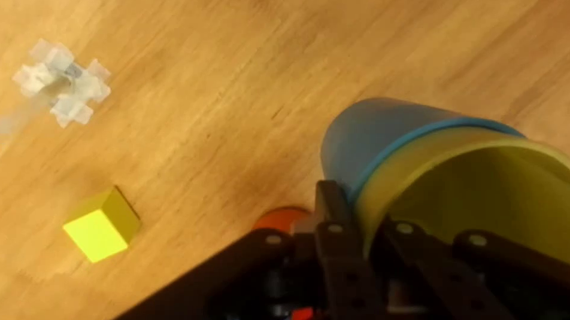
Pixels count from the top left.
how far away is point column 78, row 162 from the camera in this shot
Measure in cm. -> about 28.3 centimeters
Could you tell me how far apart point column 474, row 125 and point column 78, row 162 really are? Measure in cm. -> about 23.9 centimeters
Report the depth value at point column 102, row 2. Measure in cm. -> about 24.3 centimeters
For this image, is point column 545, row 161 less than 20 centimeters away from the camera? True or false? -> true
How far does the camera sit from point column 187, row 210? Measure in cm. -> about 31.3 centimeters
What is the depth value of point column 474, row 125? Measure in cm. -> about 15.5 centimeters
